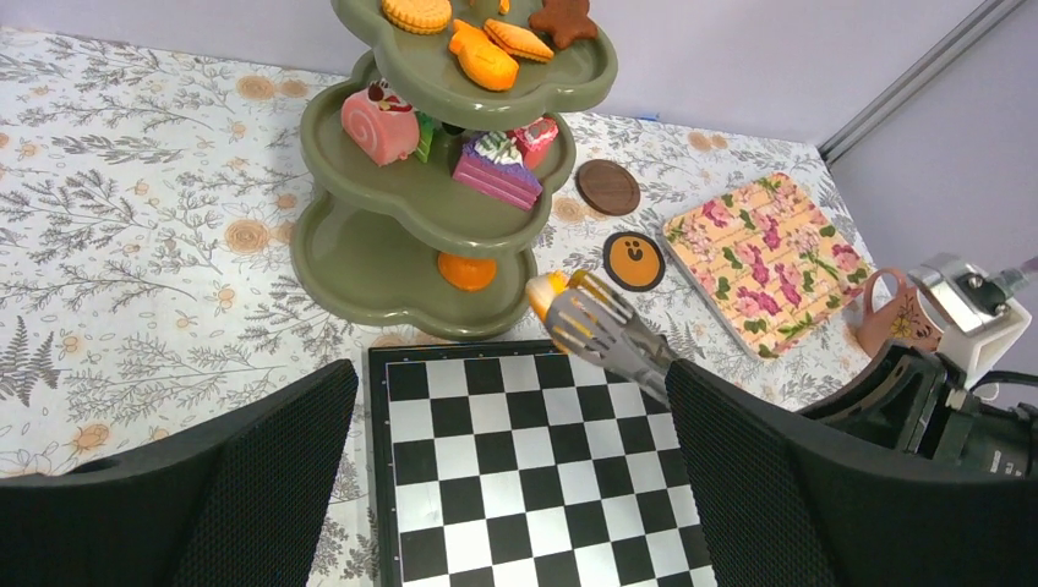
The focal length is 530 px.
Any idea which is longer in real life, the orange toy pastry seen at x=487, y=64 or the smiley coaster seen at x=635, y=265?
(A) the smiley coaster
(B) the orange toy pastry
A
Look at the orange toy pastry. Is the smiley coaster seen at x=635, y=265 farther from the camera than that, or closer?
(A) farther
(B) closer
A
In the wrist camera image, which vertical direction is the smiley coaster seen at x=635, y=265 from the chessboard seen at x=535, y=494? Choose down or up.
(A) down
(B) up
B
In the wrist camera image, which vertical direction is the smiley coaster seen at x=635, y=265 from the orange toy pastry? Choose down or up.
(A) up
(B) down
B
